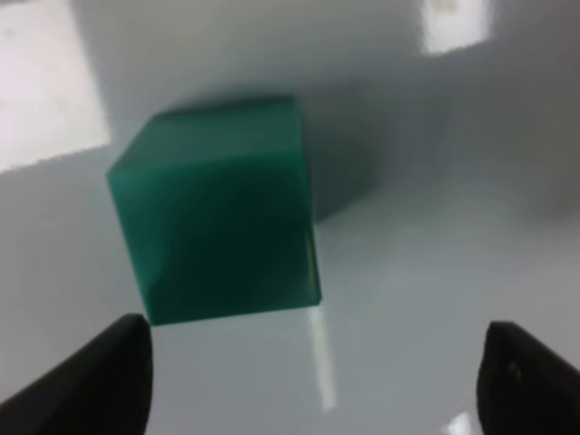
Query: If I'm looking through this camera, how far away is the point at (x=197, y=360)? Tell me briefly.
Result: I'd estimate 187 millimetres.
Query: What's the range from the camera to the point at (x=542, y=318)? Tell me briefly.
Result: It's 177 millimetres away.
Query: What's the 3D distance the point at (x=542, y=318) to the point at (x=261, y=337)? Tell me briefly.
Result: roughly 90 millimetres
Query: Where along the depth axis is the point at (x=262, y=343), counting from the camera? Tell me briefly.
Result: Somewhere near 184 millimetres.
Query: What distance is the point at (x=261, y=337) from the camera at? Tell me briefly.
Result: 183 millimetres from the camera.
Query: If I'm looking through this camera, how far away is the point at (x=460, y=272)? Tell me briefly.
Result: Depth: 171 millimetres.
